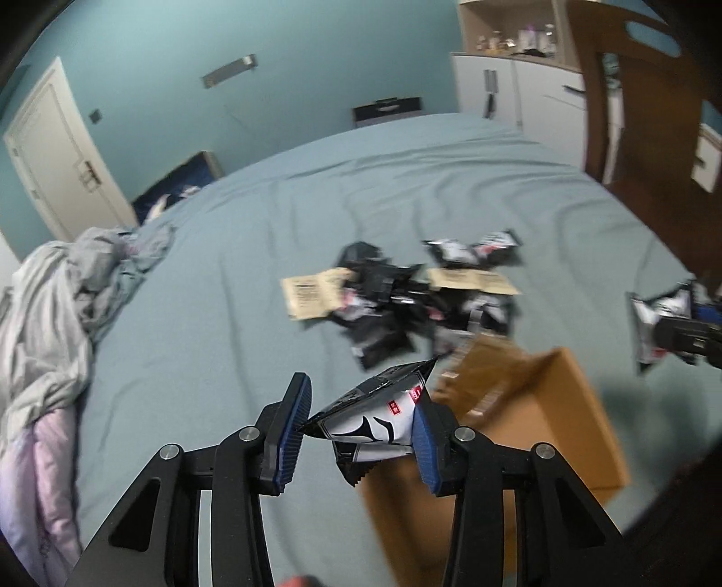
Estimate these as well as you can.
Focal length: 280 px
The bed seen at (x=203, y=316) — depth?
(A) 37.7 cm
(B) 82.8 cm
A
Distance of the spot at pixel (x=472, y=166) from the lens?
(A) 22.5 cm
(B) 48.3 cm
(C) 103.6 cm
B
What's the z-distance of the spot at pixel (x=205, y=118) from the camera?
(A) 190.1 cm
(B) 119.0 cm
B
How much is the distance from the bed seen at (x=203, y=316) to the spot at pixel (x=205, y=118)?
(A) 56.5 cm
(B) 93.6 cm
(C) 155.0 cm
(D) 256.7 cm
C
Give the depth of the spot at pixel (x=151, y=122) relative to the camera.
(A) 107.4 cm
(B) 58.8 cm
A
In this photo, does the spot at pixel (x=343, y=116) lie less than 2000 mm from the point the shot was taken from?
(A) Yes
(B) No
A
